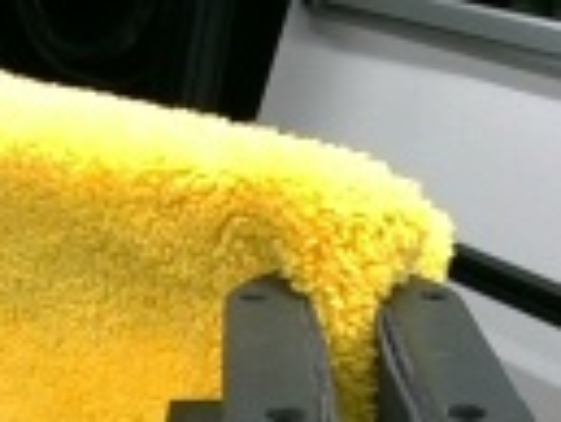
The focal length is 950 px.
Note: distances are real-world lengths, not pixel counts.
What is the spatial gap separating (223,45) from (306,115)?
29.5cm

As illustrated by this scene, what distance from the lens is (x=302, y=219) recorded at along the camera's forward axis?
11.0 cm

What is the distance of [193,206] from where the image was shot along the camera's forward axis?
11.9 cm

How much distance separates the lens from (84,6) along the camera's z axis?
141.3 cm

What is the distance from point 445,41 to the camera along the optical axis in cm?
145.4

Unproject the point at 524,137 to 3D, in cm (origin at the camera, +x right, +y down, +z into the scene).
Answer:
(34.8, -10.4, 137.8)

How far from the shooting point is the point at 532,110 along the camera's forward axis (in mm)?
1366

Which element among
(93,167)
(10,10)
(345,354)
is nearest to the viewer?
(345,354)

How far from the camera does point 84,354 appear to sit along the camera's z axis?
0.458 ft

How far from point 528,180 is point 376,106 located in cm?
28.9

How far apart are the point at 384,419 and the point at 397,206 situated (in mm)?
28

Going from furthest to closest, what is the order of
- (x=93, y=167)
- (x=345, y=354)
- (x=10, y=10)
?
(x=10, y=10) > (x=93, y=167) > (x=345, y=354)

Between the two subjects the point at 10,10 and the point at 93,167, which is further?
the point at 10,10

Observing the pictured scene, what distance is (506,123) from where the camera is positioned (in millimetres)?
1394

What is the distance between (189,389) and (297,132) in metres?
1.537

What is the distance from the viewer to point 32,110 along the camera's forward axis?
14.3 centimetres

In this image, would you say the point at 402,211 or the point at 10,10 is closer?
the point at 402,211

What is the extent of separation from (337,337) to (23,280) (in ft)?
0.198

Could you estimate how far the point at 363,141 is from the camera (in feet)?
5.136

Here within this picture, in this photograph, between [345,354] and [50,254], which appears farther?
[50,254]

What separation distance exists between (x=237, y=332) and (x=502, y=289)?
3.345ft

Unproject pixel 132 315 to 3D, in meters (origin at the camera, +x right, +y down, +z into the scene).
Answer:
(-0.021, 0.015, 0.133)

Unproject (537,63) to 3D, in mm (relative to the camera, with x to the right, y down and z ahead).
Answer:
(360, -206, 1360)
